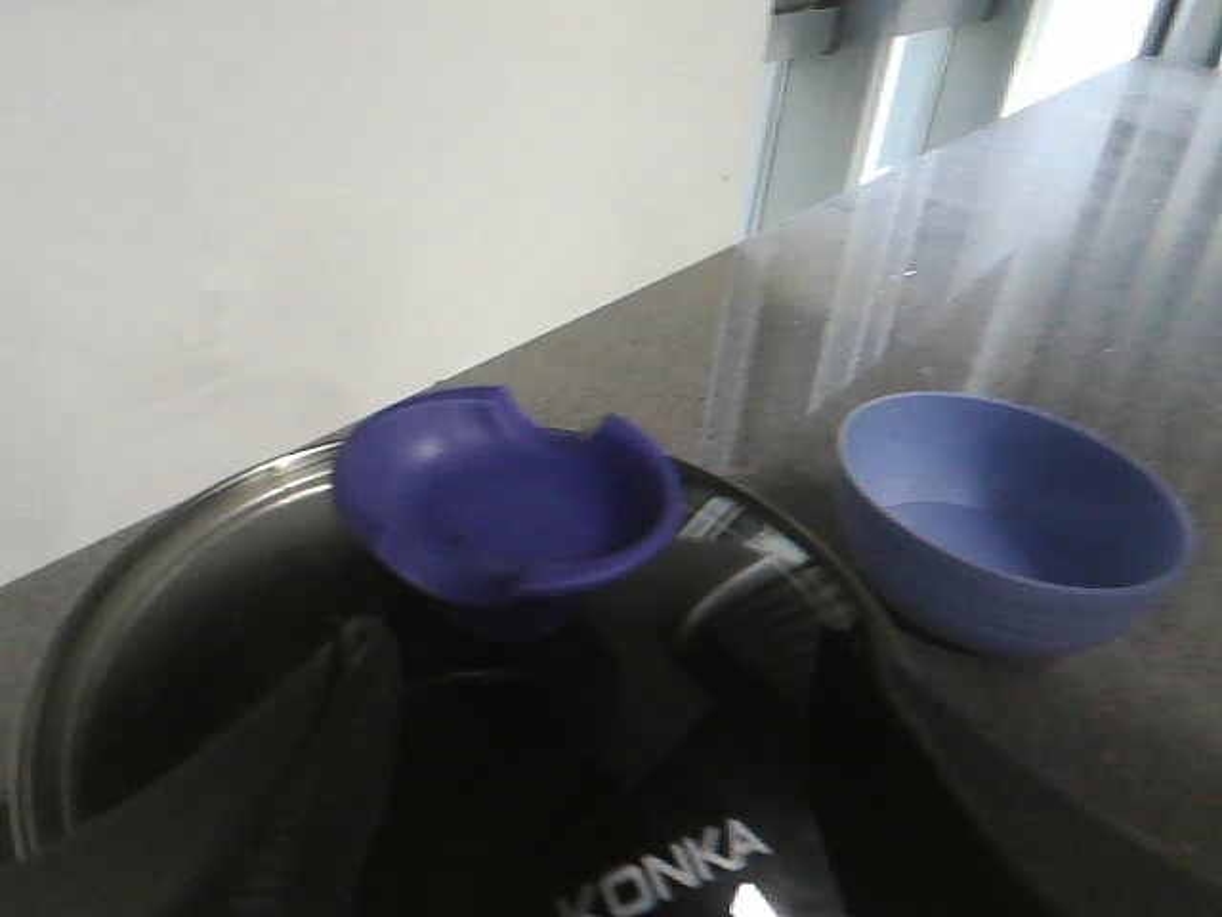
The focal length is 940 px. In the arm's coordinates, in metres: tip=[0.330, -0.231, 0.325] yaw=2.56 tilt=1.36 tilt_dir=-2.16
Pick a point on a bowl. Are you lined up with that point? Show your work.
Bowl: pixel (1007, 530)
Where the gripper would land, going straight down: (588, 898)
Error right in the picture ≈ 0.210 m
Error up in the picture ≈ 0.283 m
Picture right, in the arm's axes = (cos(yaw), sin(yaw)) = (cos(2.56), sin(2.56)) = (-0.836, 0.549)
Picture up, in the arm's axes = (-sin(yaw), cos(yaw)) = (-0.549, -0.836)
Move = error right × picture right + error up × picture up = 0.210 × (-0.836, 0.549) + 0.283 × (-0.549, -0.836) = (-0.331, -0.121) m
Goal = tip + move = (0.330, -0.231) + (-0.331, -0.121) = (-0.001, -0.352) m
Distance to move = √((-0.331)² + (-0.121)²) = 0.352 m
Lined up (within 0.02 m)? 0.352 ≥ 0.02, so no
